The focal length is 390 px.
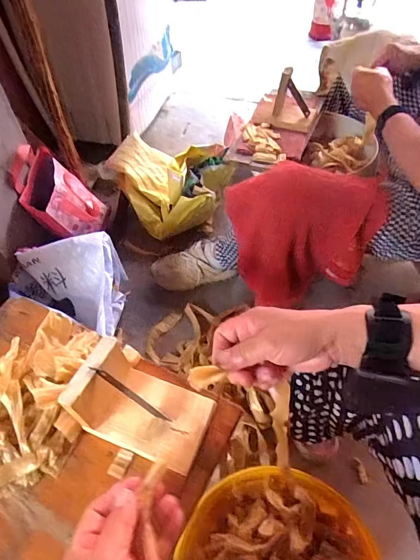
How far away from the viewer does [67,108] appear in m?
1.322

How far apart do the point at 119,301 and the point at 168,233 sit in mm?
261

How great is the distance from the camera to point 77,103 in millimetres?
1299

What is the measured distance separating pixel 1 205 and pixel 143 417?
754 mm

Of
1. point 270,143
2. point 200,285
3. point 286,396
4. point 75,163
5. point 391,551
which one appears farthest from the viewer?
point 75,163

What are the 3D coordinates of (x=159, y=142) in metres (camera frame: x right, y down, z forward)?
(-0.192, -0.523, 1.488)

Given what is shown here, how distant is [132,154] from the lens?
1.156 m

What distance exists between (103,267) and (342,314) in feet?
2.171

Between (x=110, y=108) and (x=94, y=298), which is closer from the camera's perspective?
(x=94, y=298)

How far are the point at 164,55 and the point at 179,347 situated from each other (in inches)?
46.22

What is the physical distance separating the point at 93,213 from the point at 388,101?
2.479ft

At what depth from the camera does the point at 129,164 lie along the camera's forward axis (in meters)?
1.133

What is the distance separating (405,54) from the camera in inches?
32.99

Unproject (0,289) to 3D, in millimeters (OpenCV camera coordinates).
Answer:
(-523, 23, 977)

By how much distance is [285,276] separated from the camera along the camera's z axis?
86.2 cm

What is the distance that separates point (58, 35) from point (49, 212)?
543mm

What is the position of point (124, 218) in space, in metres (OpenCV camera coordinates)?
(-0.305, -0.219, 1.390)

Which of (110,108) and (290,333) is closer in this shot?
(290,333)

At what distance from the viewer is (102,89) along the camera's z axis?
1231mm

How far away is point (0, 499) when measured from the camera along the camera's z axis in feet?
1.228

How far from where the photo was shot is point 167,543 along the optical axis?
1.055ft

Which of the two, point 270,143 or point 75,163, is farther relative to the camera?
point 75,163

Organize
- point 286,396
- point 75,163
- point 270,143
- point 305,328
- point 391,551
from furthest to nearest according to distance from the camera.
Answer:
1. point 75,163
2. point 270,143
3. point 391,551
4. point 286,396
5. point 305,328
